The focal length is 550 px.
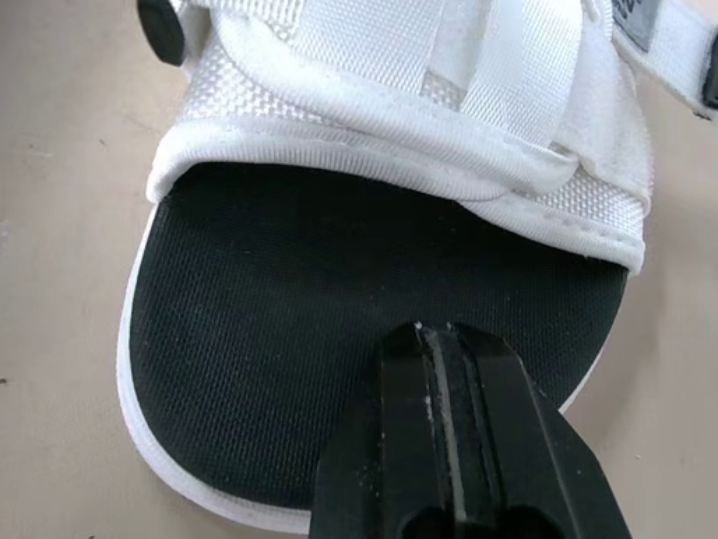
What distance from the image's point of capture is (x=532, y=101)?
93 mm

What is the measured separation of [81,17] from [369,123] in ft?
0.391

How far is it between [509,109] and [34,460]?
10.2cm

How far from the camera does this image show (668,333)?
0.125 m

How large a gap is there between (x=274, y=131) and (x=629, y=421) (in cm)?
9.3

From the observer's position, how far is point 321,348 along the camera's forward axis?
0.093m

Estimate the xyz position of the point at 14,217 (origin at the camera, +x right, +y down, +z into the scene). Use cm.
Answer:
(-7.4, -1.1, 12.1)

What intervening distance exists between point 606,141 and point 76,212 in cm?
11.3

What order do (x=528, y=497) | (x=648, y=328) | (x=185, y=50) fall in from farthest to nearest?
1. (x=648, y=328)
2. (x=185, y=50)
3. (x=528, y=497)

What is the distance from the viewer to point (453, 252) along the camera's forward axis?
0.359 feet

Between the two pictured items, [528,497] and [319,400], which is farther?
[319,400]

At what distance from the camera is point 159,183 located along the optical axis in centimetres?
9.8

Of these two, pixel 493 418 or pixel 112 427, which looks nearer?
pixel 493 418

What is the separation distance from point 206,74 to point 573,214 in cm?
7.1

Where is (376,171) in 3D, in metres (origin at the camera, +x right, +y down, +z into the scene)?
(0.003, -0.016, 0.089)

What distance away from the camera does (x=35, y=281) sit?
0.114 metres

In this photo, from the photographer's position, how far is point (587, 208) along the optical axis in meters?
0.106

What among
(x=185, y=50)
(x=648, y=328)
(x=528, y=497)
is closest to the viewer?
(x=528, y=497)

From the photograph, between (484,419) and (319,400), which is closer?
(484,419)

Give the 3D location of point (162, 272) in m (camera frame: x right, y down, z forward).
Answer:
(-0.033, 0.001, 0.095)

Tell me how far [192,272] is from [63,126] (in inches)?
2.70

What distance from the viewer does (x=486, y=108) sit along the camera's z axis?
88 mm

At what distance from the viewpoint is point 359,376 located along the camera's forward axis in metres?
0.092
